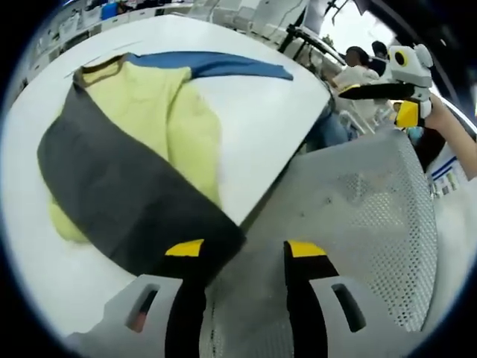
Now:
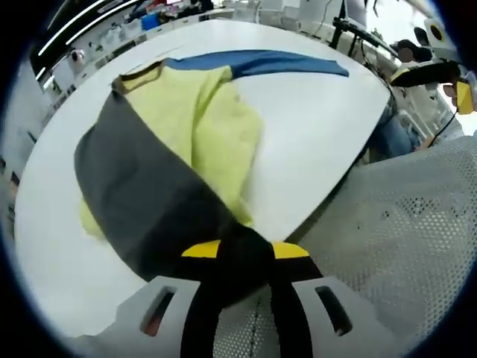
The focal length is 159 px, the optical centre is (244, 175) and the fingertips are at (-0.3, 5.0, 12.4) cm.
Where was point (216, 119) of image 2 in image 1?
[181, 118]
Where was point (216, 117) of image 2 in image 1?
[181, 116]
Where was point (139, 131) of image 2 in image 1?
[106, 127]
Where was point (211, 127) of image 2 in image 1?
[177, 125]
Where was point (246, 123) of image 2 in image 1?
[208, 121]
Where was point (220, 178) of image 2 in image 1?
[191, 172]
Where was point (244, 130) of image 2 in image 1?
[207, 127]
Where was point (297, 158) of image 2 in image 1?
[250, 151]
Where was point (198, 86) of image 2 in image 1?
[163, 86]
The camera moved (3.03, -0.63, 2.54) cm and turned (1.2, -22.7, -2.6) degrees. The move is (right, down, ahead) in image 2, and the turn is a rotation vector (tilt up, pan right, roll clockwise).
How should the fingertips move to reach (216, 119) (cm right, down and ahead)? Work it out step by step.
Match in image 1: (181, 118)
Lens distortion: too large to triangulate
Estimated depth ≈ 15.6 cm
Right of the camera ≈ -2.9 cm
Down from the camera ≈ -5.8 cm
From the fingertips = (right, down, depth) - fingertips = (-2.9, -5.8, 15.6) - (-0.3, 5.0, 12.4) = (-2.6, -10.8, 3.2) cm
If I closed now, would that point be between the fingertips? no
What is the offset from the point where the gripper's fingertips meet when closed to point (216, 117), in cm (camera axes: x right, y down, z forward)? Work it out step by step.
Match in image 1: (181, 116)
Lens distortion: too large to triangulate
Estimated depth ≈ 15.8 cm
Right of the camera ≈ -3.0 cm
Down from the camera ≈ -6.1 cm
From the fingertips = (right, down, depth) - fingertips = (-3.0, -6.1, 15.8) - (-0.3, 5.0, 12.4) = (-2.7, -11.1, 3.4) cm
If I closed now, would that point be between the fingertips? no
